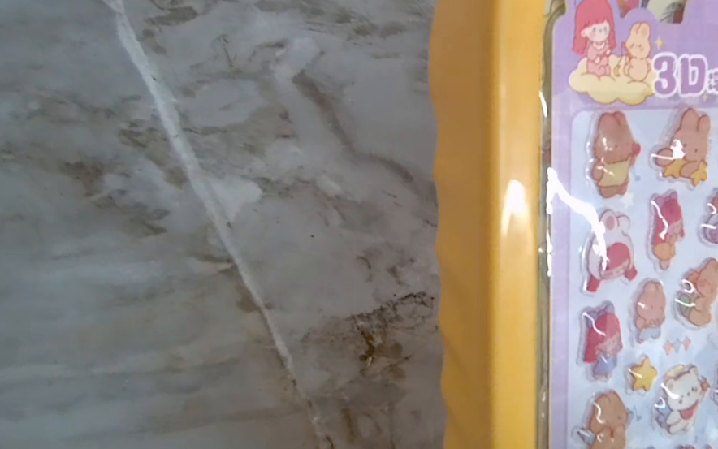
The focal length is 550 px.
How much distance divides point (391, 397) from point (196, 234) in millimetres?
93

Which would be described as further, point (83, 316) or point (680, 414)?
point (83, 316)

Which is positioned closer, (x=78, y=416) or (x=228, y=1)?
(x=78, y=416)

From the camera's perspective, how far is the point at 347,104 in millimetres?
266

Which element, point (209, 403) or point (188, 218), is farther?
point (188, 218)

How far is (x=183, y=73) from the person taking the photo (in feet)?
0.811

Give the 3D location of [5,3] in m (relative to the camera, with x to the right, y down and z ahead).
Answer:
(-0.117, -0.073, 0.235)

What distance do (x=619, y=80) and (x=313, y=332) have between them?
150mm

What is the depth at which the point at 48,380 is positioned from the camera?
0.198 m

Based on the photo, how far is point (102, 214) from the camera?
0.219m

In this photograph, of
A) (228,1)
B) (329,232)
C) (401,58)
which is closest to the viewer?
(329,232)

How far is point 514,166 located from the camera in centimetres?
6.5

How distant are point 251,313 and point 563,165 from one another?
0.141 m

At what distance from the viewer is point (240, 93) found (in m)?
0.251

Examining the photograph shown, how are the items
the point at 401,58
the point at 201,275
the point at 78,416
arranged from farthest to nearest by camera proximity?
the point at 401,58 → the point at 201,275 → the point at 78,416

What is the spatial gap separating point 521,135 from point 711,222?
0.300 ft

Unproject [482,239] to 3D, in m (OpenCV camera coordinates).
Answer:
(0.016, 0.002, 0.070)

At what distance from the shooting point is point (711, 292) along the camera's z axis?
0.126 meters

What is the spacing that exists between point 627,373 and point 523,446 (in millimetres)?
72

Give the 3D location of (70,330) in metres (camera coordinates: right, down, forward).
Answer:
(-0.085, 0.031, 0.204)

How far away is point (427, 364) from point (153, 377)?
0.318 feet

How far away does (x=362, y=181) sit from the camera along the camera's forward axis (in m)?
0.254

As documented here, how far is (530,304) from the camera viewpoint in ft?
0.217
